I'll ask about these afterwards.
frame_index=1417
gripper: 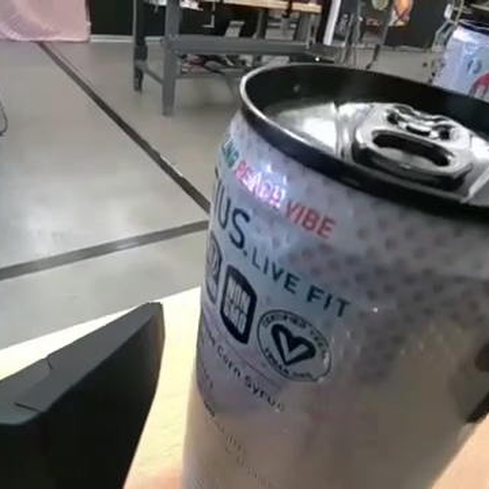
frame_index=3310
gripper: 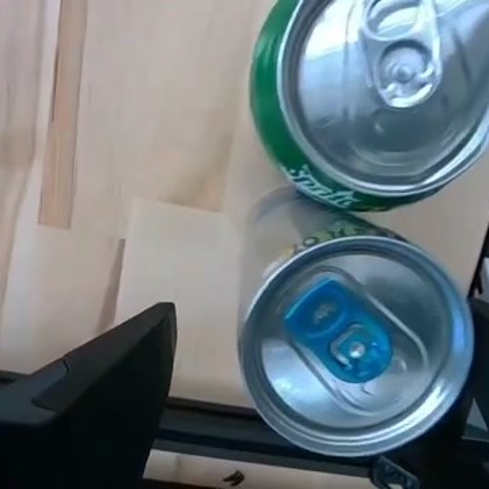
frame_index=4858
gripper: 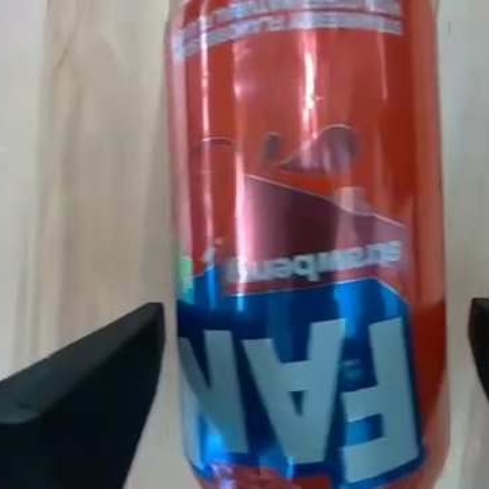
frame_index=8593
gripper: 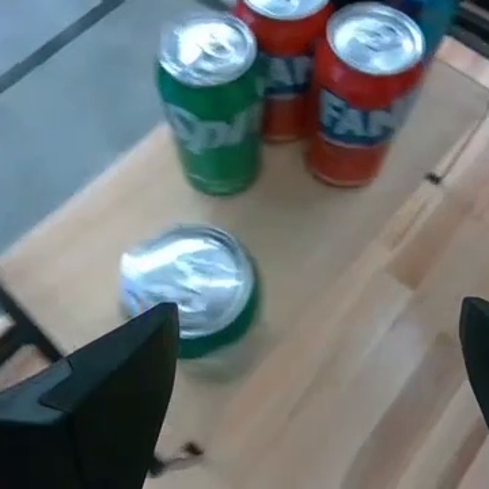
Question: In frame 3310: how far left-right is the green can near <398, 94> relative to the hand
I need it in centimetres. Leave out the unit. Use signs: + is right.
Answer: 1.6

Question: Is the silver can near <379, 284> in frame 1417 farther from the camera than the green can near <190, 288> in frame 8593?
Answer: No.

